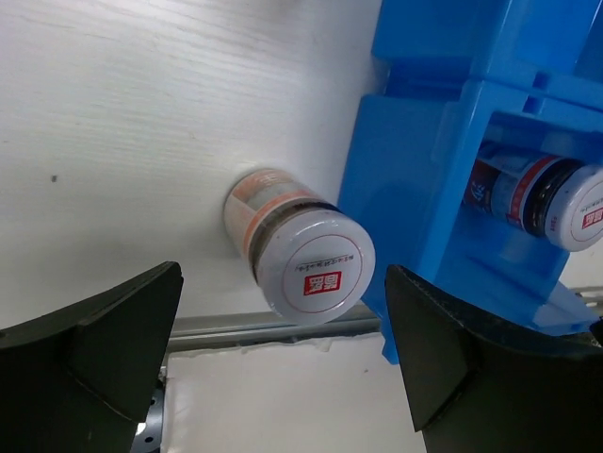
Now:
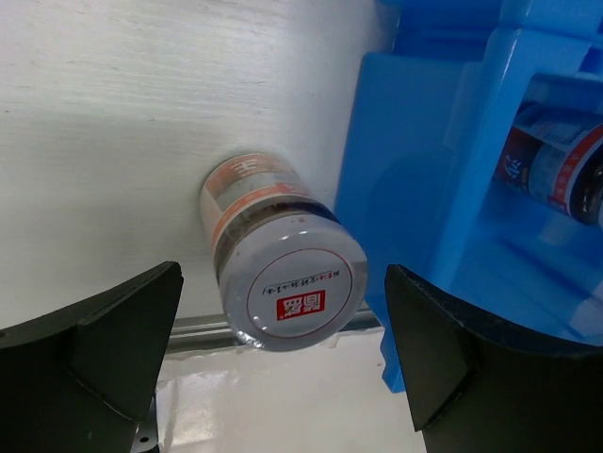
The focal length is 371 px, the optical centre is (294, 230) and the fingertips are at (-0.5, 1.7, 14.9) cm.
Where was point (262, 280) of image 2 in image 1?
[295, 259]
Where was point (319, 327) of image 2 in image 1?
[334, 305]
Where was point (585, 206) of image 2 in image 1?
[534, 221]
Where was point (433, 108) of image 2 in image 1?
[421, 135]
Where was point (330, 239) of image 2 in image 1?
[347, 228]
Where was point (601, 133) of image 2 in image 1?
[544, 163]
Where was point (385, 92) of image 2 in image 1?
[381, 125]
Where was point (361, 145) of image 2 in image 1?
[360, 167]
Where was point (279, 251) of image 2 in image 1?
[309, 236]
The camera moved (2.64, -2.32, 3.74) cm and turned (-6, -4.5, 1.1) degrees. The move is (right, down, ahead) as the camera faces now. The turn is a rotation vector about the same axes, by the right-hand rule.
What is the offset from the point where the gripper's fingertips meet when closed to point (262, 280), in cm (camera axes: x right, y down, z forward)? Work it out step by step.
In image 1: (295, 259)
Lens distortion: small
Without the rotation = (295, 259) rotated by (6, 4.5, -1.1) degrees = (324, 220)
Shift in x = 324 − 262 = 62 px
Pixels from centre = 324 − 294 = 30 px
Depth = (focal length × move right − pixels from centre × move ahead) / shift = (371 × 2.64 − 30 × 3.74) / 62 = (979.44 − 112.2) / 62 = 867.24 / 62 = 14.0 cm
Right of the camera = (x − centre x) × depth / focal length = (262 − 294) × 14.0 / 371 = -1.2 cm
Down from the camera = (y − centre y) × depth / focal length = (280 − 230) × 14.0 / 371 = 1.9 cm
Offset = (right, down, depth) − fingertips = (-1.2, 1.9, 14.0) − (-0.5, 1.7, 14.9) = (-0.7, 0.2, -0.9) cm
Between the fingers? yes
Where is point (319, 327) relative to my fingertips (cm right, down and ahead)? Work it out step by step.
In image 1: (334, 305)
Lens distortion: small
Without the rotation = (334, 305) rotated by (6, 4.5, -1.1) degrees = (364, 265)
Shift in y = 265 − 327 = -62 px
Pixels from centre = 265 − 230 = 35 px
Depth = (focal length × move down − pixels from centre × move ahead) / shift = (371 × (-2.32) − 35 × 3.74) / (-62) = (-860.72 − 130.9) / (-62) = -991.62 / (-62) = 16.0 cm
Right of the camera = (x − centre x) × depth / focal length = (319 − 294) × 16.0 / 371 = 1.1 cm
Down from the camera = (y − centre y) × depth / focal length = (327 − 230) × 16.0 / 371 = 4.2 cm
Offset = (right, down, depth) − fingertips = (1.1, 4.2, 16.0) − (-0.5, 1.7, 14.9) = (1.6, 2.5, 1.1) cm
Between the fingers? no
